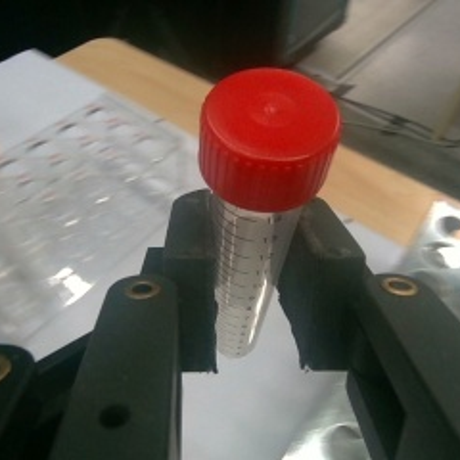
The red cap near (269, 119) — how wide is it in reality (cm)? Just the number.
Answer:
2.0
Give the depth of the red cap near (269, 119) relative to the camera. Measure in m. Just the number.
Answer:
0.057
